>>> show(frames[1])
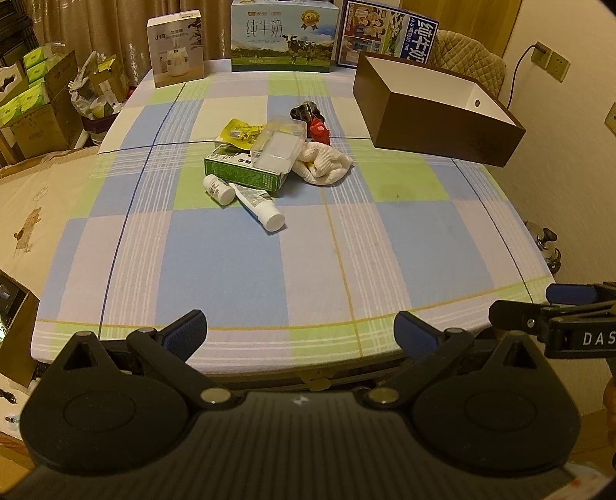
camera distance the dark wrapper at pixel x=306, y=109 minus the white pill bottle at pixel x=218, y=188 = 100mm
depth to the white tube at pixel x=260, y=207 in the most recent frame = 362mm
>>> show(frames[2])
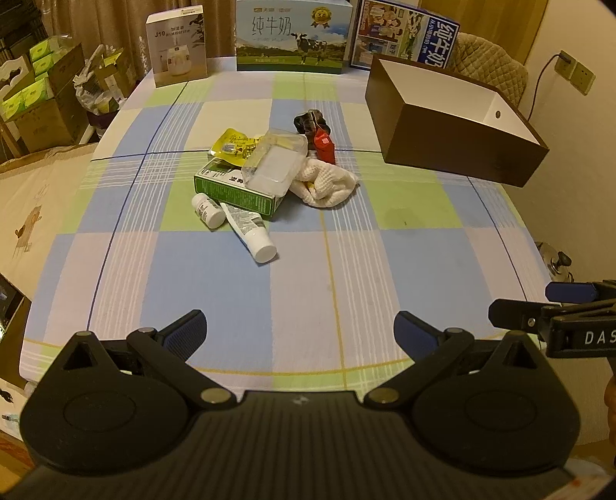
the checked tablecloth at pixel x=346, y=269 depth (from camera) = 341mm
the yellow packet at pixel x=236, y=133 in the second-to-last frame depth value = 413mm
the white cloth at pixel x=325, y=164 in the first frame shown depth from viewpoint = 401mm
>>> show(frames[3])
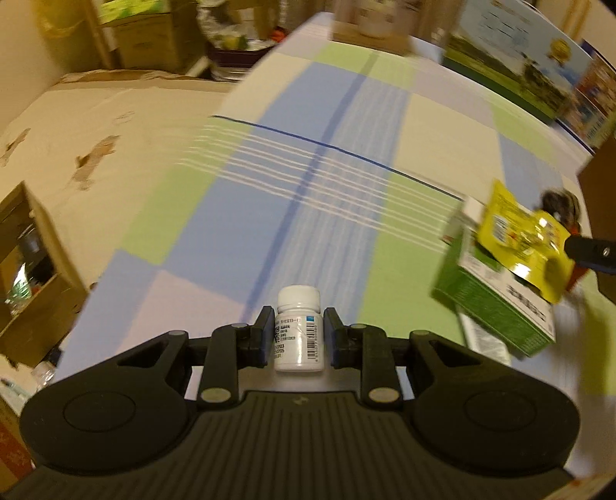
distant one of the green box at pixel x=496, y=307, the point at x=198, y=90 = The point at x=198, y=90
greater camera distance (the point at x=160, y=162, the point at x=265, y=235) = The point at x=160, y=162
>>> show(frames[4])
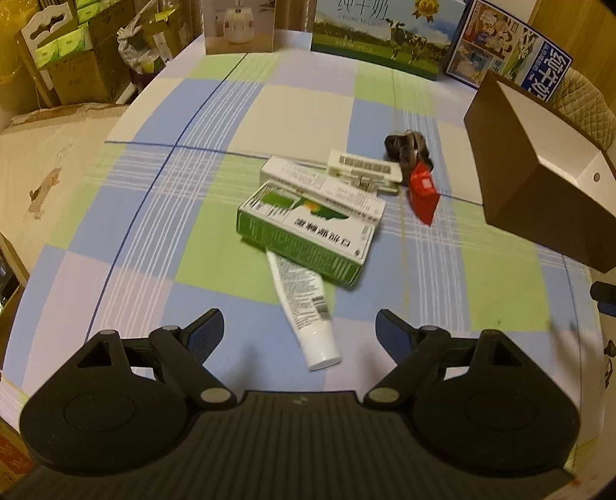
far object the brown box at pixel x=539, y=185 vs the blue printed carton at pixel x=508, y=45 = The blue printed carton
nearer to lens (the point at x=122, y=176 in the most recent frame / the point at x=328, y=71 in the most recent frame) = The point at x=122, y=176 in the most recent frame
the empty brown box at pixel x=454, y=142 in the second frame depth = 411mm
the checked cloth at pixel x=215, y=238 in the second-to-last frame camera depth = 215mm
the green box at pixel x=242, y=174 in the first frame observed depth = 391mm
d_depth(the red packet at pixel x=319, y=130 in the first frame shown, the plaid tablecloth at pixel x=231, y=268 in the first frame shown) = 132mm
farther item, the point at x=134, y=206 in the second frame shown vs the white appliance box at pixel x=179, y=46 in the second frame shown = The white appliance box at pixel x=179, y=46 in the second frame shown
